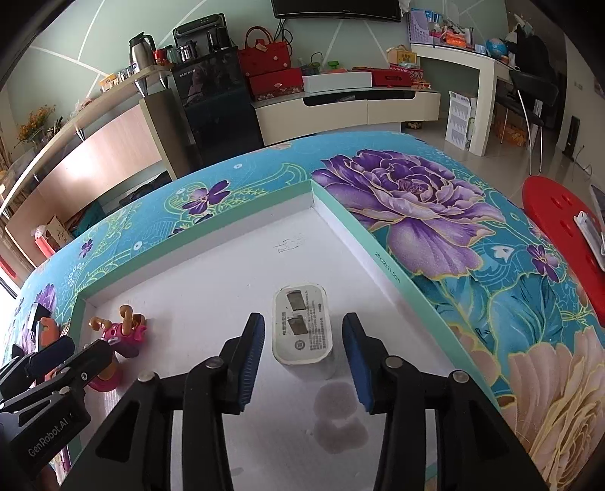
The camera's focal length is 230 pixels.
> Looking at this photo, what's the depth of pixel column 457, row 142?
117.0 centimeters.
> How far does pixel column 215, row 264 lie from the point of view of this shot?
19.5 centimeters.
> How far apart are pixel column 391, row 126 and pixel column 215, row 264 in real space, point to point?
157.4 centimeters.
> Does pixel column 232, row 388 or pixel column 227, row 195 sit farther from the camera?
Pixel column 227, row 195.
> Relative to the camera, is pixel column 216, row 286 farther off than pixel column 201, row 402? (yes/no)
Yes.
> Where along the depth axis is pixel column 391, row 126, counting from the camera?
128.9 centimeters.
> How much is the distance from pixel column 216, row 286 to pixel column 227, row 195?
13.3 centimeters.
> Quick check: how far is pixel column 232, row 388 from pixel column 201, row 402?
1.3 centimeters.
